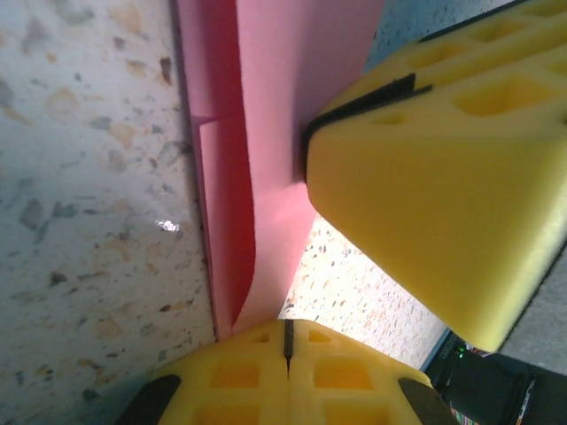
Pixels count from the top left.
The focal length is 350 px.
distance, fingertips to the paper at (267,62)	7cm
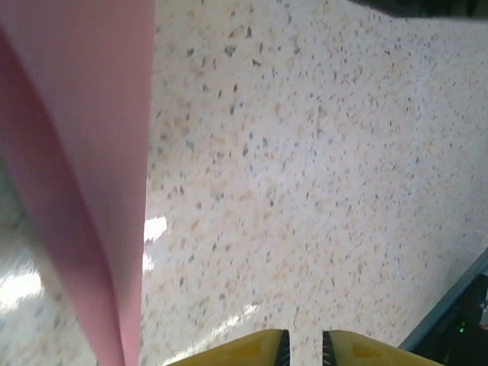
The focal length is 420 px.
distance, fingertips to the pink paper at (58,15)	9cm
